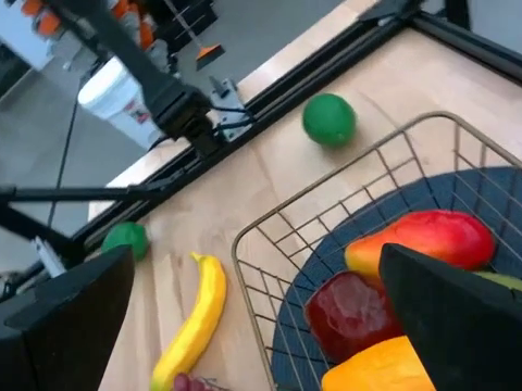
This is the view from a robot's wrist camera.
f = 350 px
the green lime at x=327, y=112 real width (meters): 0.07
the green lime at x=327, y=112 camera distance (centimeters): 45
